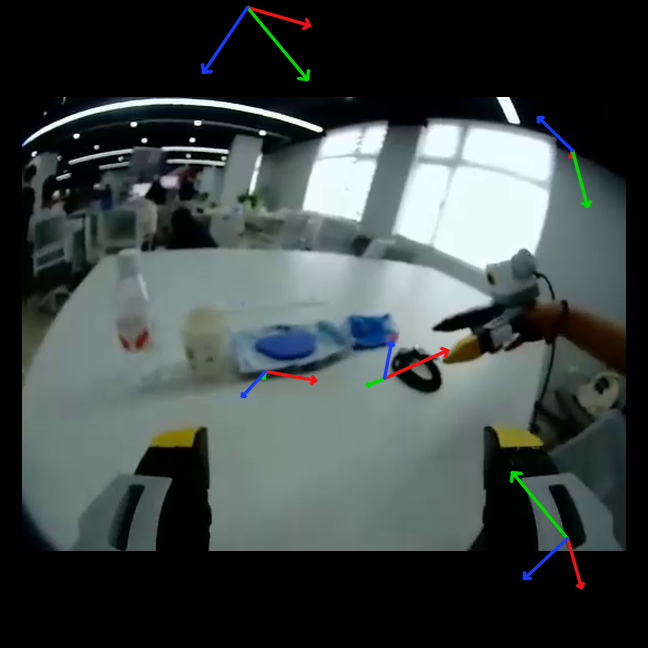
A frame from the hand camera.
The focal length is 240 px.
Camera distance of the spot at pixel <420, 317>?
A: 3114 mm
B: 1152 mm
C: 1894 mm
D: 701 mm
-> D
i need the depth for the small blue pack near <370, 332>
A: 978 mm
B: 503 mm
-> B
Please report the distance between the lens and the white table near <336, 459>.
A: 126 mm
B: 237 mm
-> B
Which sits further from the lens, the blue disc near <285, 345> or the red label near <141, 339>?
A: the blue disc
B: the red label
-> A
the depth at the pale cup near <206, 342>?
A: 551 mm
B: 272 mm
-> B
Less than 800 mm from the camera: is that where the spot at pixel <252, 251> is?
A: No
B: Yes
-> A
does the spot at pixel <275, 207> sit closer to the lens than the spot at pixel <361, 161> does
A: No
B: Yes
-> A
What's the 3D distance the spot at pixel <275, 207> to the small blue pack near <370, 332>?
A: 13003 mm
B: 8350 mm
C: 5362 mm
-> C
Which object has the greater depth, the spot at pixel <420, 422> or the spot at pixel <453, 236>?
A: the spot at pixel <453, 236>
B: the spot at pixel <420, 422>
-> A
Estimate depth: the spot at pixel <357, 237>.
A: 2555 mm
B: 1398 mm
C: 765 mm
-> A
